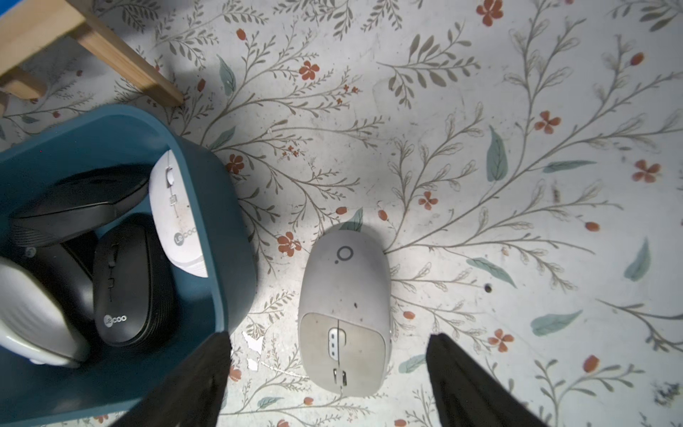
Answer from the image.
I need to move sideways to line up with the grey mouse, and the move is 7 millimetres right.
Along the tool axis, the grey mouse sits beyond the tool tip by 41 millimetres.
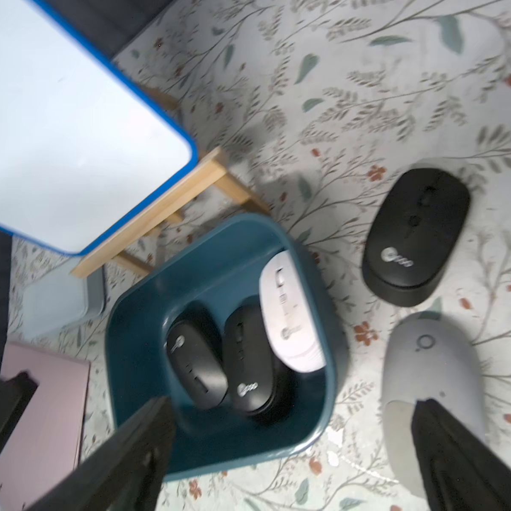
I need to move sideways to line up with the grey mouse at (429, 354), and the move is 86 millimetres right.
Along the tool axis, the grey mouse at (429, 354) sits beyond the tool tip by 78 millimetres.
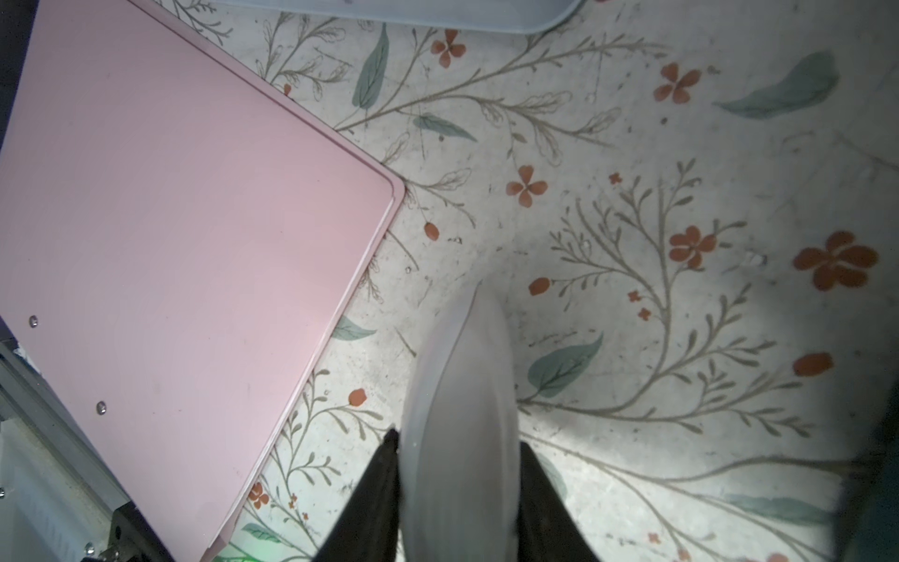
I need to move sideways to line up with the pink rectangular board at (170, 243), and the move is 167 millimetres left.
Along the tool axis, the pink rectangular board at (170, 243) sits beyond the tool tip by 115 millimetres.
